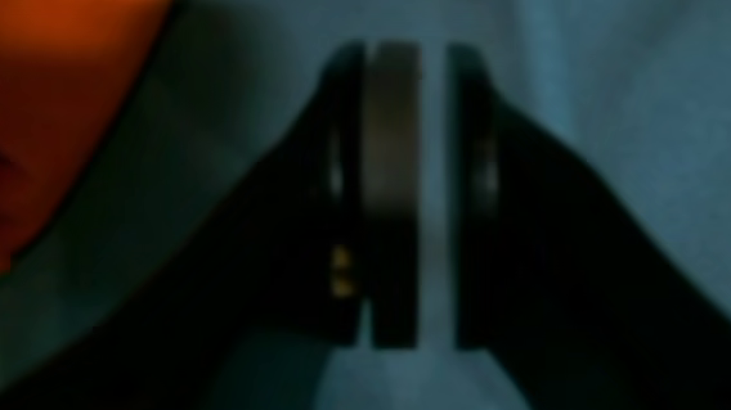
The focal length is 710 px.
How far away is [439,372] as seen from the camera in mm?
166

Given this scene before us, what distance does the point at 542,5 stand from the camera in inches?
6.19

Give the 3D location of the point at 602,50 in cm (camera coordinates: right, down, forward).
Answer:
(5.4, -3.5, 15.4)

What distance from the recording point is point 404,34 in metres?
0.166

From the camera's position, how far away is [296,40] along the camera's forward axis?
0.570 feet

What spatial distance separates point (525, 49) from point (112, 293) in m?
0.120

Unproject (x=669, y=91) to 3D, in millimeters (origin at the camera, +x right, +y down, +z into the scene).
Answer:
(68, -25, 150)

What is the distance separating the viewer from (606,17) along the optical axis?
0.503 ft

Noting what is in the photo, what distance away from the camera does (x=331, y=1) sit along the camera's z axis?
6.73 inches

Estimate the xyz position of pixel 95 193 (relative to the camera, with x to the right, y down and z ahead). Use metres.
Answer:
(-0.069, -0.004, 0.190)

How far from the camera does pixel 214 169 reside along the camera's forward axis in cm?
18.0

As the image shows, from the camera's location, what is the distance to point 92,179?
19.0 centimetres

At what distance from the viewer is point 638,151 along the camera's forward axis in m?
0.153
